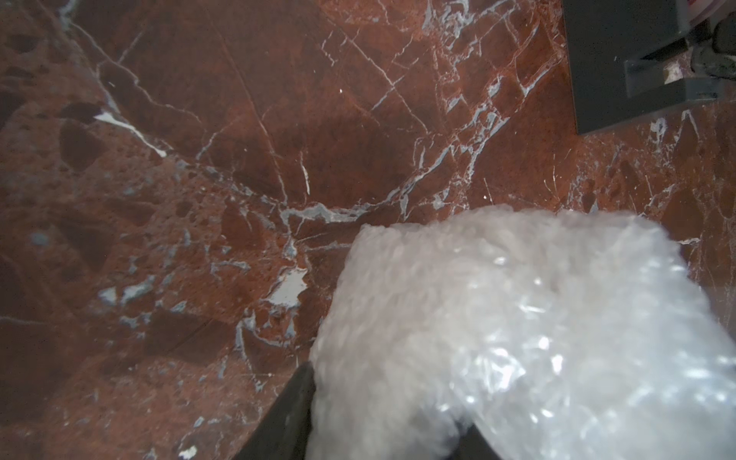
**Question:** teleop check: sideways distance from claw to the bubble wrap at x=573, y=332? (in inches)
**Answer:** Something like 1.9 inches right.

